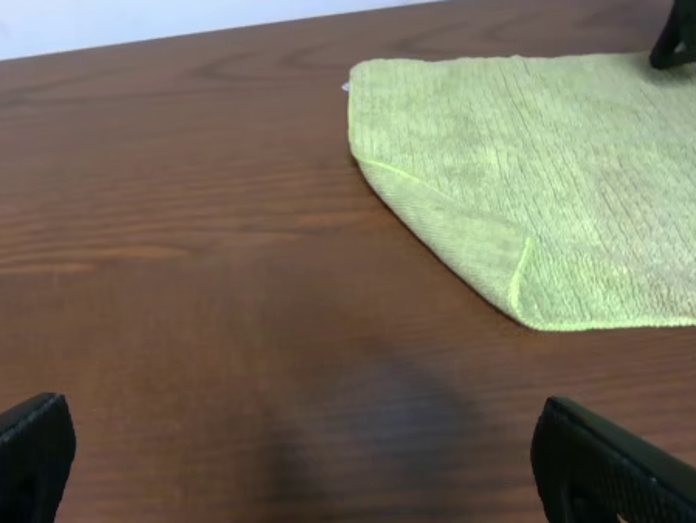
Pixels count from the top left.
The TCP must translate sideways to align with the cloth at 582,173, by 195 mm to the right.
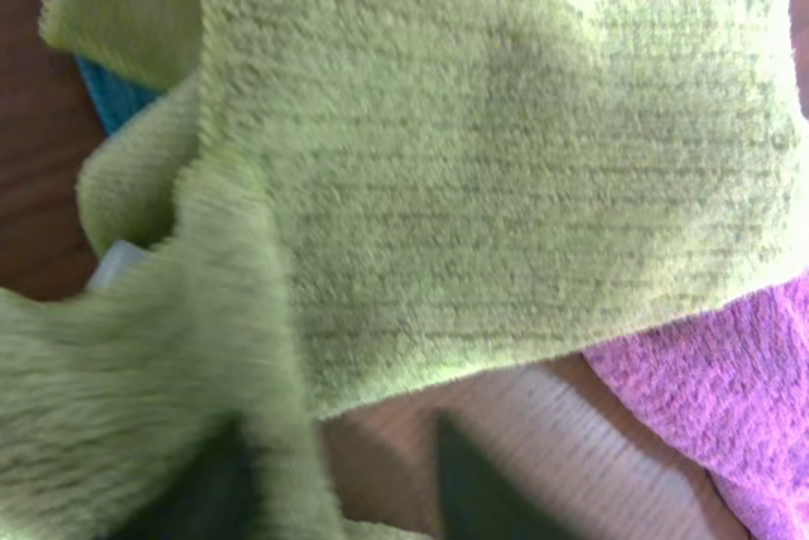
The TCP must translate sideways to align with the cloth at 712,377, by 141 mm to the right.
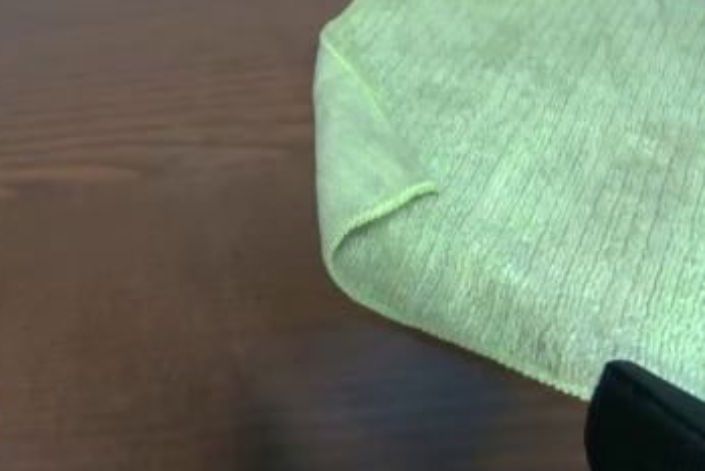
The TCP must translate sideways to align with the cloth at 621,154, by 157 mm to the right.
